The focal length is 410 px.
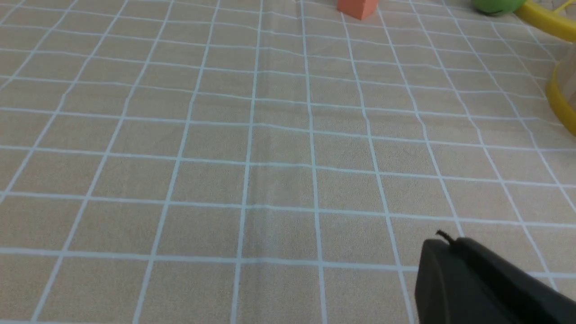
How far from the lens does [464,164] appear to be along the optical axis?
323 millimetres

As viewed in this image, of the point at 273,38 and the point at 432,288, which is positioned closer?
the point at 432,288

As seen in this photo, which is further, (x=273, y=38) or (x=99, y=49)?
(x=273, y=38)

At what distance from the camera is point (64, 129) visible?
291 millimetres

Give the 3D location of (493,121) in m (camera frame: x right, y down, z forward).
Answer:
(0.185, -0.041, 0.372)

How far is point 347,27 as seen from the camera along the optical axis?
18.66 inches

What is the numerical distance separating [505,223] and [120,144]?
27.4 cm

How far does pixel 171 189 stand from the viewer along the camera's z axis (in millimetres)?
265

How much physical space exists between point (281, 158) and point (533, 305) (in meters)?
0.224

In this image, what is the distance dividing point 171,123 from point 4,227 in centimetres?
12.7

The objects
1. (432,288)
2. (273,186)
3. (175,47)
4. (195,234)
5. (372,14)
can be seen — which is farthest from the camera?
(372,14)

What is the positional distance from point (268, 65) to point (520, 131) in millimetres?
238

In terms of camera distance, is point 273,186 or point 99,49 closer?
point 273,186

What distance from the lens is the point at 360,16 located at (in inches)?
18.94

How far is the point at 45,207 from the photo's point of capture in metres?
0.242

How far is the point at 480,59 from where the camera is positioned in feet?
1.515

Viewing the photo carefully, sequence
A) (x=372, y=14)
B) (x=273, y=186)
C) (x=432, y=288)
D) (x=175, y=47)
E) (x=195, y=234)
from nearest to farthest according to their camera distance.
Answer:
(x=432, y=288), (x=195, y=234), (x=273, y=186), (x=175, y=47), (x=372, y=14)

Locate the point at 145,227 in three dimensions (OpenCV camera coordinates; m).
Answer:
(-0.086, 0.035, 0.241)

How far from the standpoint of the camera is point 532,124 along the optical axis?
14.85 inches

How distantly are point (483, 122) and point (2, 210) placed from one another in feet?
1.221

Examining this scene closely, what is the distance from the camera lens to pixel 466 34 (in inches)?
19.82

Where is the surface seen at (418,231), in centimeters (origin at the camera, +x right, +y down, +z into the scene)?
(8.4, 4.2, 26.8)
